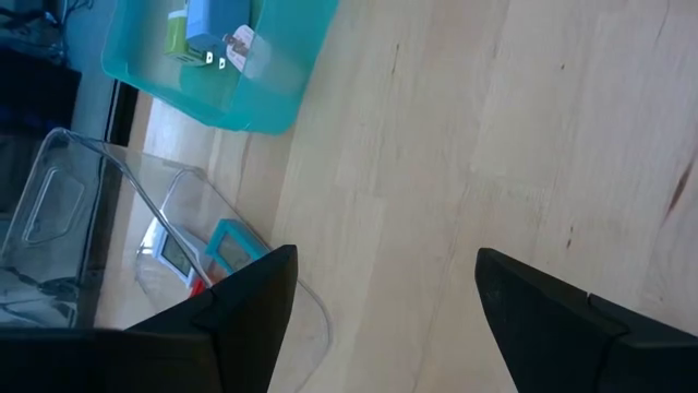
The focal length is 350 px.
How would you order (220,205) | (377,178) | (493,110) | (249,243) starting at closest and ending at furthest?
(493,110), (377,178), (249,243), (220,205)

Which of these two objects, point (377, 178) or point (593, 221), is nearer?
point (593, 221)

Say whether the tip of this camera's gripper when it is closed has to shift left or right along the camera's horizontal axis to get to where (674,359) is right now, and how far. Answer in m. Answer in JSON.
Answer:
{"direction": "right", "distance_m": 0.033}

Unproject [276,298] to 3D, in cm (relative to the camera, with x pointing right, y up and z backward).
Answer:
(-1.9, -2.4, -8.7)

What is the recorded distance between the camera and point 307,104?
0.280 metres

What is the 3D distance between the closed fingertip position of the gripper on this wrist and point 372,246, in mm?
134

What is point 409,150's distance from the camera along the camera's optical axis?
23.4 cm

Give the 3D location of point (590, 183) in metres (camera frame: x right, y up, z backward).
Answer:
(0.125, 0.008, -0.183)

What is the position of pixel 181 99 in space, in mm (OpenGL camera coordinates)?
(-145, 85, -299)

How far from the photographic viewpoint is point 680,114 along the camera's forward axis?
0.167 meters

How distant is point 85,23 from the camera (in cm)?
242.4

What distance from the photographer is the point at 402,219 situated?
233 millimetres

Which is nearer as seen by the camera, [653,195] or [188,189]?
[653,195]

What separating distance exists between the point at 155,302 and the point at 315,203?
222mm

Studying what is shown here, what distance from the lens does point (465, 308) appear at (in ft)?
0.690

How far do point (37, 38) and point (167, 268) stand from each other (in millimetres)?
3495

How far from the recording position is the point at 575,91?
18.9cm

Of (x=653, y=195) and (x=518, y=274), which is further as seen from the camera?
(x=653, y=195)

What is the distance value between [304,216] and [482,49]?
16.7 centimetres

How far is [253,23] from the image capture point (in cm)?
31.5

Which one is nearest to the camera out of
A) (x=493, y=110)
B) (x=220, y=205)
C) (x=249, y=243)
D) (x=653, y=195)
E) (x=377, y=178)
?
(x=653, y=195)

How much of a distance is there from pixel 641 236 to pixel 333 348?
19.7cm

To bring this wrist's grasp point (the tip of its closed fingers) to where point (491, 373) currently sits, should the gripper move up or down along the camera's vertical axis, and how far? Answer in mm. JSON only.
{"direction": "down", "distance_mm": 80}

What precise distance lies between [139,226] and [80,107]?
267.2 centimetres

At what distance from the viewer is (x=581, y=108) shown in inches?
7.36

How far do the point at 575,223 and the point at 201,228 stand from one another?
0.298 meters

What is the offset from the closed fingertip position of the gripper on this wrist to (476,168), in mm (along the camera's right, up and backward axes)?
(65, 38, -103)
